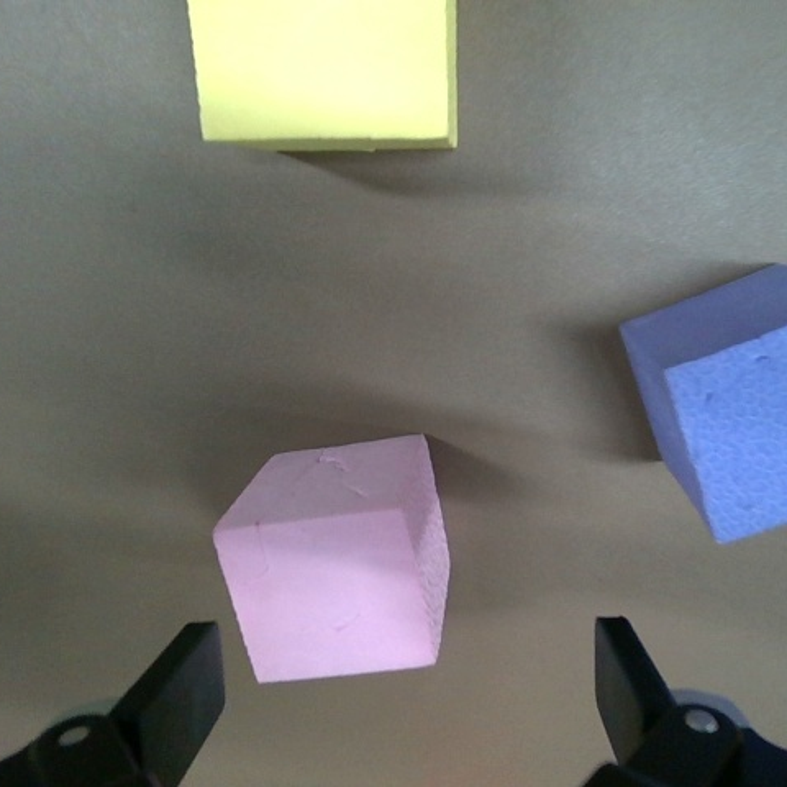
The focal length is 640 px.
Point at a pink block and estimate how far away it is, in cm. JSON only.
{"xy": [333, 545], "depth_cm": 19.5}
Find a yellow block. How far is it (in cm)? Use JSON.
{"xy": [295, 74], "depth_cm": 15.5}
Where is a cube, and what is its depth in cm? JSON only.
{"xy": [773, 386], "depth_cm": 17.2}
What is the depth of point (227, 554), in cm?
19.8
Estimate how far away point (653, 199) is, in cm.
21.6
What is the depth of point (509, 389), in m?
0.239
